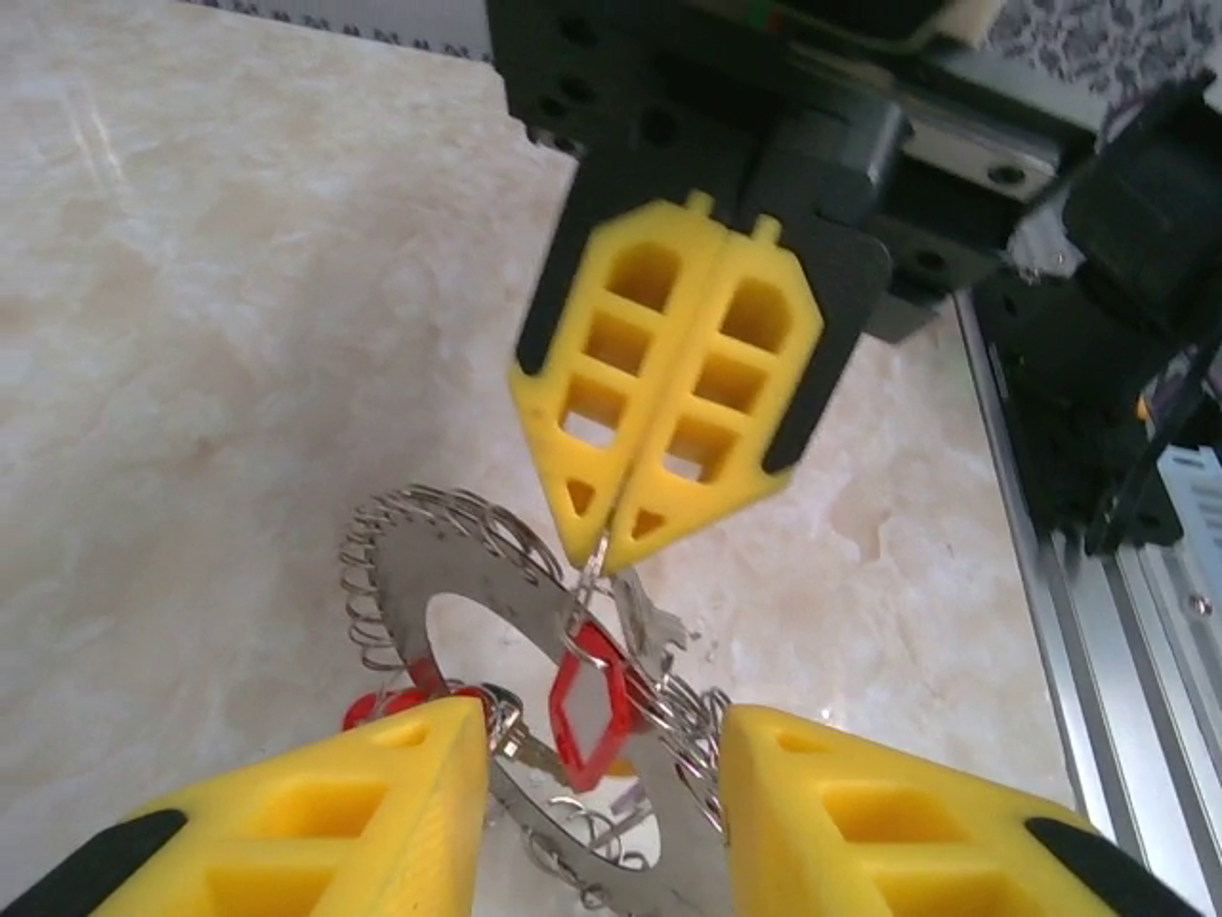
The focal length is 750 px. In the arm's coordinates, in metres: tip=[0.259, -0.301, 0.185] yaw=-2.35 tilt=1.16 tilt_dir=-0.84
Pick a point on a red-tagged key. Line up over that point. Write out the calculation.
Red-tagged key: at (587, 702)
Going straight down, the gripper lands: below the image
Gap right in the image: about 0.002 m
Gap up in the image: about 0.022 m
Image right, in the arm's axes = (cos(yaw), sin(yaw)) = (cos(-2.35), sin(-2.35)) = (-0.703, -0.711)
Image up, in the arm's axes = (-sin(yaw), cos(yaw)) = (0.711, -0.703)
Move = gap right * image right + gap up * image up = 0.002 * (-0.703, -0.711) + 0.022 * (0.711, -0.703) = (0.014, -0.017) m
Target = tip + move = (0.259, -0.301) + (0.014, -0.017) = (0.273, -0.318) m
Length of the move = sqrt(0.014^2 + (-0.017)^2) = 0.022 m
Lined up before the move (within 0.02 m)? 0.022 >= 0.02, so no
